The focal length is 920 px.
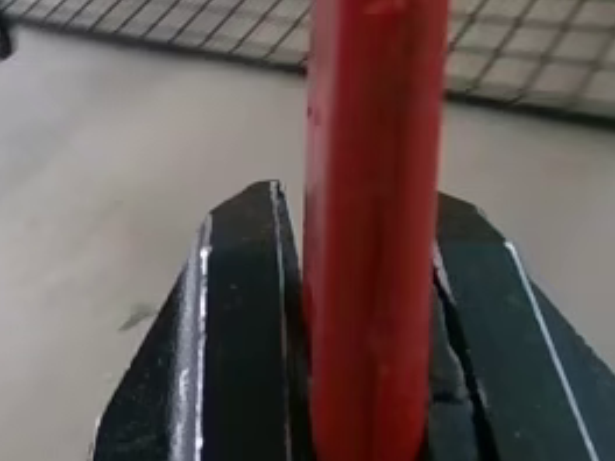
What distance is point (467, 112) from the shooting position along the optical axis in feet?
0.784

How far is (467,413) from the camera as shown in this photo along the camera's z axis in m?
0.066

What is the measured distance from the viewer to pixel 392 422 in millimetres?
62

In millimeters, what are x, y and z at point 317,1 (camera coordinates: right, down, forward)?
(1, -15, 59)

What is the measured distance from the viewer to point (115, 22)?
320 millimetres

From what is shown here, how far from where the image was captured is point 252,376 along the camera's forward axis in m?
0.067

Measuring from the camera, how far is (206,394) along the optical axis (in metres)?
0.065

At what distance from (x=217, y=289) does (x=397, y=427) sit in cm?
1.8

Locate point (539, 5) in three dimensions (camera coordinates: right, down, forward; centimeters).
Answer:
(6.3, -6.2, 25.3)

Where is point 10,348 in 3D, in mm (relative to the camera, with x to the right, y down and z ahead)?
(-78, 31, 242)

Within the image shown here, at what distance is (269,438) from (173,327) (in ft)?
0.048

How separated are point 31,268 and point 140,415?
204mm

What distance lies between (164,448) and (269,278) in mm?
17

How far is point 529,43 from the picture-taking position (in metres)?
0.245

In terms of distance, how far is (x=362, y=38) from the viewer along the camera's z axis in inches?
2.16

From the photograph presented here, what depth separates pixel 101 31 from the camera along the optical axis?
12.48 inches
